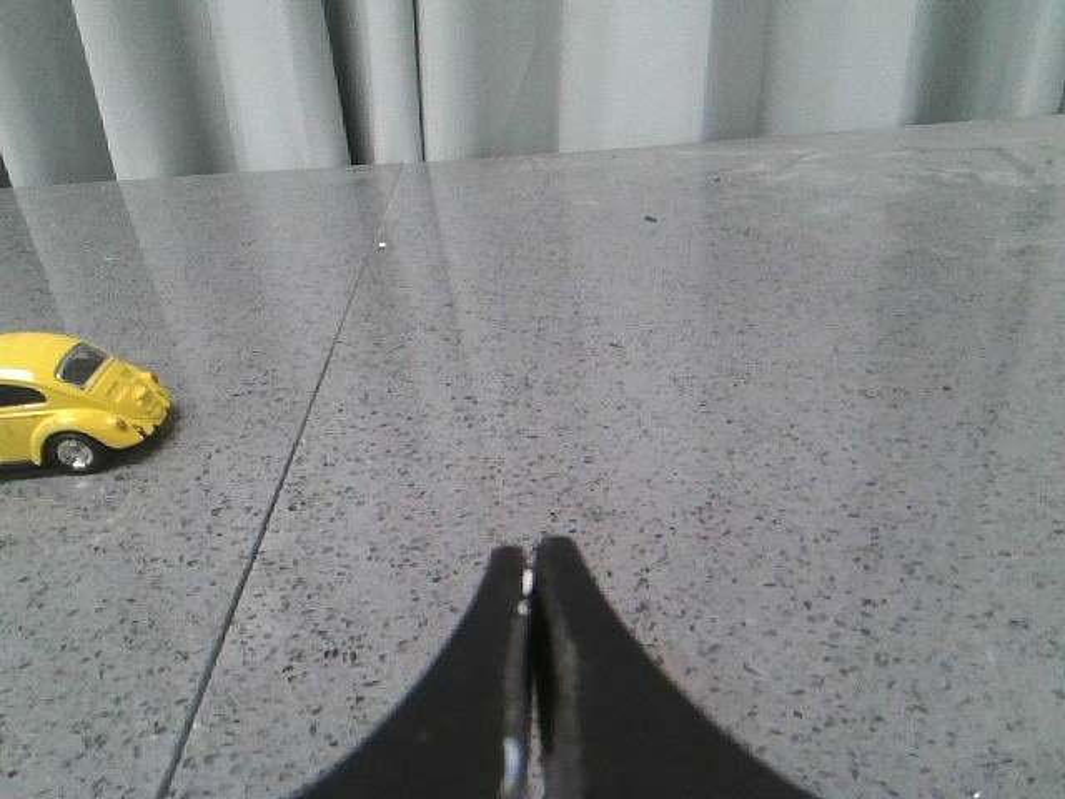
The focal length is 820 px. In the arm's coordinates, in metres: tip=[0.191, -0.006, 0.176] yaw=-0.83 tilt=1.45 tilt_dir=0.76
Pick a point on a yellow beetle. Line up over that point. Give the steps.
Yellow beetle: pixel (75, 403)
Where the gripper would land: below the image
Gap right in the image ≈ -0.163 m
Gap up in the image ≈ 0.154 m
Image right, in the arm's axes = (cos(yaw), sin(yaw)) = (cos(-0.83), sin(-0.83)) = (0.675, -0.738)
Image up, in the arm's axes = (-sin(yaw), cos(yaw)) = (0.738, 0.675)
Move = gap right × image right + gap up × image up = -0.163 × (0.675, -0.738) + 0.154 × (0.738, 0.675) = (0.004, 0.224) m
Goal = tip + move = (0.191, -0.006) + (0.004, 0.224) = (0.195, 0.218) m
Length of the move = √(0.004² + 0.224²) = 0.224 m
Lined up before the move (within 0.02 m)? 0.224 ≥ 0.02, so no
